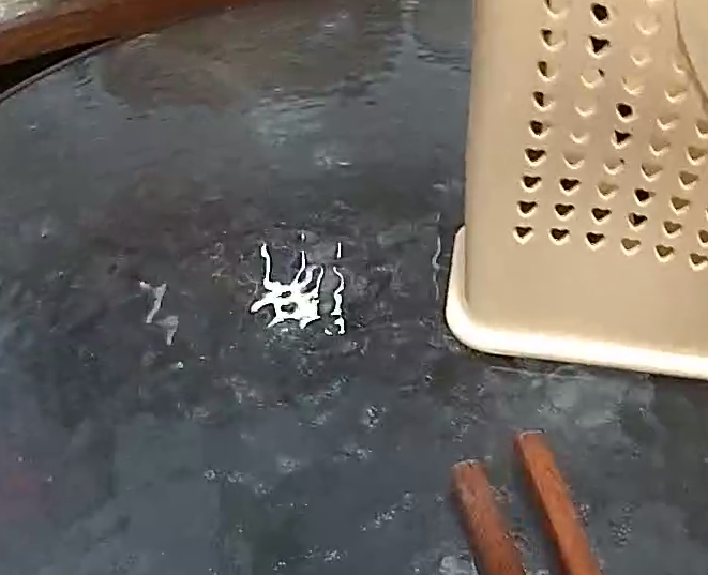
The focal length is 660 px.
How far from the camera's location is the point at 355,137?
28.9cm

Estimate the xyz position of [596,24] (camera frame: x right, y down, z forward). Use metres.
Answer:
(0.045, -0.054, 0.116)

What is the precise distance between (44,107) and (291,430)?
0.308 m

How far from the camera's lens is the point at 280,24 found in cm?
45.2

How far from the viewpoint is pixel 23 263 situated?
0.229 m

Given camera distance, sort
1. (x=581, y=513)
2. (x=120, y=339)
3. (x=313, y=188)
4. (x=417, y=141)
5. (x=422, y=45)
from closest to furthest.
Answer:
(x=581, y=513) → (x=120, y=339) → (x=313, y=188) → (x=417, y=141) → (x=422, y=45)

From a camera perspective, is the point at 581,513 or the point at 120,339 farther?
the point at 120,339

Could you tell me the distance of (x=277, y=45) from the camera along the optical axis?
0.409 meters

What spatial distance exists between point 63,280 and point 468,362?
143 millimetres

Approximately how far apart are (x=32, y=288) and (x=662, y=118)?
20.3 centimetres

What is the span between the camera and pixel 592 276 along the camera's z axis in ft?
0.517

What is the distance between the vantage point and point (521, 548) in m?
0.130

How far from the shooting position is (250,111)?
31.9cm

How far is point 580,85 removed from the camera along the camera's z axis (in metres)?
0.126

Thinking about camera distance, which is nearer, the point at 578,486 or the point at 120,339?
the point at 578,486

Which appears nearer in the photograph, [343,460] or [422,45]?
[343,460]

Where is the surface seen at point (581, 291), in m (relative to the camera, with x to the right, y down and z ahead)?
(0.057, 0.000, 0.161)

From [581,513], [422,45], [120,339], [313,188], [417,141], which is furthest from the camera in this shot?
[422,45]

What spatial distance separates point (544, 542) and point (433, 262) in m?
0.103

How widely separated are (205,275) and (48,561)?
0.347 ft

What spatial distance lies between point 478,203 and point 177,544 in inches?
4.13

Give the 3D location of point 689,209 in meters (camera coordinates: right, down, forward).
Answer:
(0.076, -0.021, 0.138)

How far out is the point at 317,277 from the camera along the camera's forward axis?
20.9 cm
